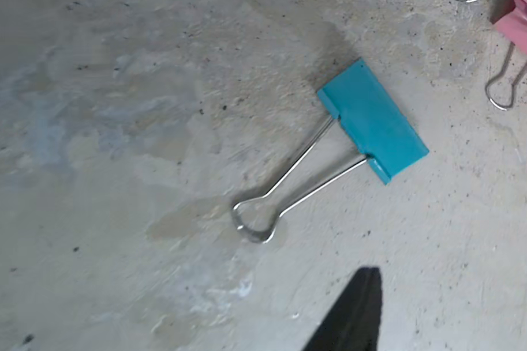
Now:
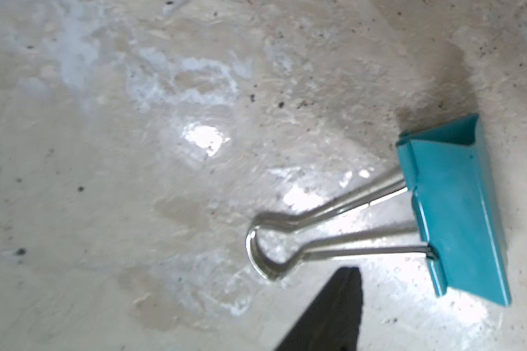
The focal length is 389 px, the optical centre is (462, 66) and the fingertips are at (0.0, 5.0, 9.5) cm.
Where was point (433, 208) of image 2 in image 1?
[359, 127]
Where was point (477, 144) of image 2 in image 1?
[369, 74]
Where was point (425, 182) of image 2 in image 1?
[344, 109]
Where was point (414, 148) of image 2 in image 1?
[330, 92]
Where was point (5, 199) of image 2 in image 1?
[2, 294]
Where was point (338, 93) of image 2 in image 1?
[262, 82]
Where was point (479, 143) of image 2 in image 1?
[370, 74]
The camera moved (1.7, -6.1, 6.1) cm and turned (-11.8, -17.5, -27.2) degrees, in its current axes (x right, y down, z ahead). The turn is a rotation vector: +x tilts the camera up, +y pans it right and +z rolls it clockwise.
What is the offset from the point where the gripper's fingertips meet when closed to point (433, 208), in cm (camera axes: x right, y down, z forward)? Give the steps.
Match in image 1: (359, 127)
Lens distortion: small
Corrected for the turn = (359, 127) rotated by (11.8, 17.5, 27.2) degrees = (479, 24)
Parallax in y = 24 − 208 = -184 px
Pixels from centre = 24 − 66 = -42 px
Depth = (focal length × move down − pixels from centre × move ahead) / parallax = (389 × (-6.1) − (-42) × 6.1) / (-184) = (-2372.9 − (-256.2)) / (-184) = -2116.7 / (-184) = 11.5 cm
Right of the camera ≈ -0.9 cm
Down from the camera ≈ 3.9 cm
Offset = (right, down, depth) − fingertips = (-0.9, 3.9, 11.5) − (0.0, 5.0, 9.5) = (-0.9, -1.1, 2.0) cm
Between the fingers? no
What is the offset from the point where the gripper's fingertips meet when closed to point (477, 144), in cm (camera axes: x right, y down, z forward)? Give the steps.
Match in image 1: (369, 74)
Lens distortion: small
Corrected for the turn = (369, 74) rotated by (11.8, 17.5, 27.2) degrees = (510, -20)
Parallax in y = -20 − 144 = -164 px
Pixels from centre = -20 − 66 = -86 px
Depth = (focal length × move down − pixels from centre × move ahead) / parallax = (389 × (-6.1) − (-86) × 6.1) / (-164) = (-2372.9 − (-524.6)) / (-164) = -1848.3 / (-164) = 11.3 cm
Right of the camera ≈ 0.4 cm
Down from the camera ≈ 2.1 cm
Offset = (right, down, depth) − fingertips = (0.4, 2.1, 11.3) − (0.0, 5.0, 9.5) = (0.4, -2.9, 1.8) cm
Between the fingers? no
